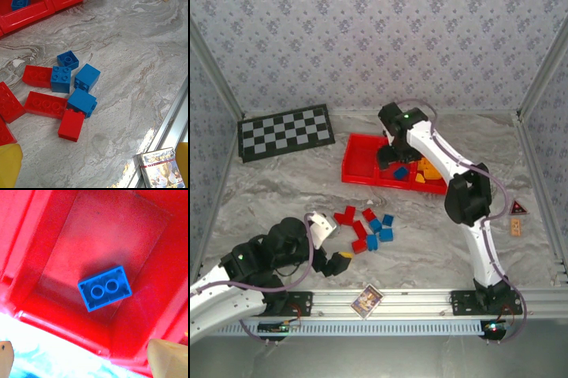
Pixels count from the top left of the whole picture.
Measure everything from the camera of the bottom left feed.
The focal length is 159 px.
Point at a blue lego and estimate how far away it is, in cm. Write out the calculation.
Position in the image: (105, 289)
Opposite edges: (82, 297), (127, 279)
Apparent size = √((127 − 82)² + (297 − 279)²) = 48 px
Real size ≈ 4.9 cm
Depth = focal length × real size ÷ apparent size = 159 × 4.9 ÷ 48 = 16.2 cm
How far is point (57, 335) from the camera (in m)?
0.160
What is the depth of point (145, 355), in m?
0.119
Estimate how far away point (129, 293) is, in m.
0.163
